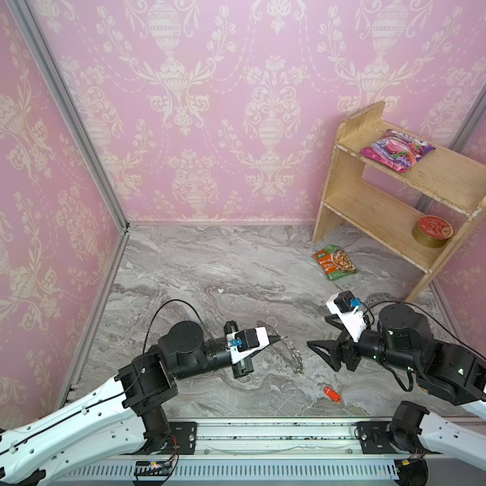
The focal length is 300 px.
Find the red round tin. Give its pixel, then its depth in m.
(431, 232), 0.863 m
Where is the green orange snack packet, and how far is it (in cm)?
(333, 261), 110.3 cm
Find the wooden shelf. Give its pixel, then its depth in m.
(410, 199), 1.188 m
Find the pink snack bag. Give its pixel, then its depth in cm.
(399, 151), 76.1 cm
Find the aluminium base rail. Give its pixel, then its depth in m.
(338, 444), 0.739 m
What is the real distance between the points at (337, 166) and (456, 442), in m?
0.726
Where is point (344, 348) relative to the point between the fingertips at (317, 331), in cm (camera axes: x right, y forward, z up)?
2.8, -10.5, -0.6
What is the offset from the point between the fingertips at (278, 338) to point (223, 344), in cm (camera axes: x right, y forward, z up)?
-10.5, -5.4, 0.4
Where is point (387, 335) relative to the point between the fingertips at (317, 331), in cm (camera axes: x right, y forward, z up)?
8.1, -16.5, 3.6
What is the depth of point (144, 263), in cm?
111.1
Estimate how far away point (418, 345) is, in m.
0.477
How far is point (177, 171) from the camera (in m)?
1.087
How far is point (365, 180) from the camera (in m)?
1.106
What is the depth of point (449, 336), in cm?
92.8
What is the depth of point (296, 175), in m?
1.084
